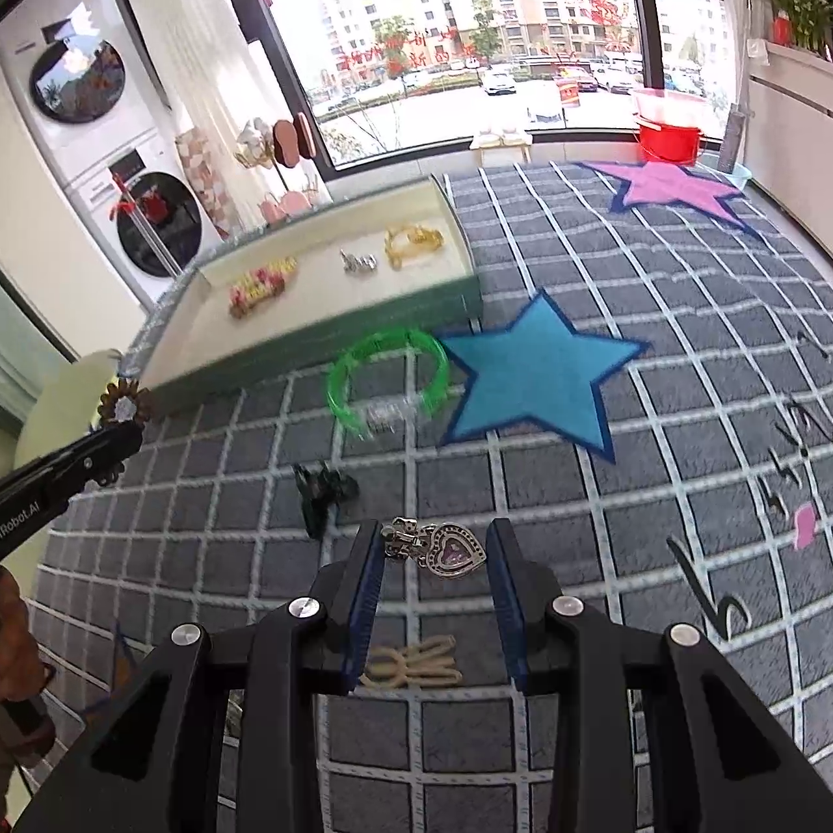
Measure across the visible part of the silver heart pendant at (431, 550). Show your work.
Actual size ≈ 1.6 cm
Endpoints: (429, 571), (435, 523)
Size in pixels = √((435 − 429)² + (571 − 523)²) = 48 px
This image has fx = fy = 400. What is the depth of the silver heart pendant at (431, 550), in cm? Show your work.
Depth = focal length × actual size ÷ size in pixels = 400 × 1.6 ÷ 48 = 13.3 cm
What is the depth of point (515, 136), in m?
1.401
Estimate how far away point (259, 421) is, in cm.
25.3
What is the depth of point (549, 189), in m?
0.350
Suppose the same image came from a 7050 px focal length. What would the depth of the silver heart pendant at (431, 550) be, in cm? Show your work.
Depth = focal length × actual size ÷ size in pixels = 7050 × 1.6 ÷ 48 = 235.0 cm
